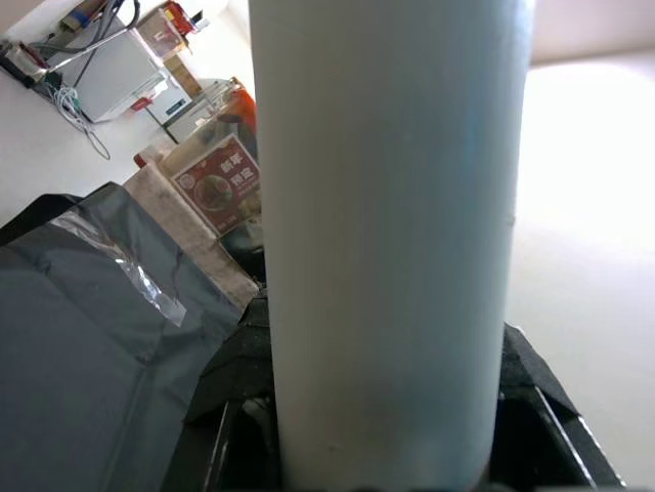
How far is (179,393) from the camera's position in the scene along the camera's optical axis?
402 mm

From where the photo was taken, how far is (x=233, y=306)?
29.54 inches

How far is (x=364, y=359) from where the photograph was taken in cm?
5.3

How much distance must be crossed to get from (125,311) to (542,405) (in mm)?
427

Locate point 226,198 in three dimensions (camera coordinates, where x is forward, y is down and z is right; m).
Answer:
(1.045, -0.120, -0.263)

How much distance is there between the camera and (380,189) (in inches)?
1.91

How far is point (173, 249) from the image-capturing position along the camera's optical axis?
0.678 m

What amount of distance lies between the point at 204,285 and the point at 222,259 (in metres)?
0.365

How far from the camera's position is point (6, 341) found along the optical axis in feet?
0.866

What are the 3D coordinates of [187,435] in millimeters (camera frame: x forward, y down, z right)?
(61, 28, -21)

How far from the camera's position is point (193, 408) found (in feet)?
0.209

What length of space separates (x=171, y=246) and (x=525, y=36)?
27.10 inches

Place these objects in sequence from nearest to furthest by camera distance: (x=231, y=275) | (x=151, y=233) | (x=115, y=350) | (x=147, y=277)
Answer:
(x=115, y=350), (x=147, y=277), (x=151, y=233), (x=231, y=275)

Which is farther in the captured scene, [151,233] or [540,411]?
[151,233]

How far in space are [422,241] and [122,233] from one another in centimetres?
56.1

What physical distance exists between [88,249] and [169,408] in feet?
0.622

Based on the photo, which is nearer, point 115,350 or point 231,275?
point 115,350

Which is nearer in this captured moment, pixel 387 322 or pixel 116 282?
pixel 387 322

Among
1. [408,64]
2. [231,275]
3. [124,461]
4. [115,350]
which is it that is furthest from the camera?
[231,275]

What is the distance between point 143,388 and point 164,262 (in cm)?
27.3

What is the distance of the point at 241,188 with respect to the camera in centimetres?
104.9

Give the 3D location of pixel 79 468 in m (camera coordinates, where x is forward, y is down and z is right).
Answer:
(0.249, 0.133, -0.151)

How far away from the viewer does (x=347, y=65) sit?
1.79 inches
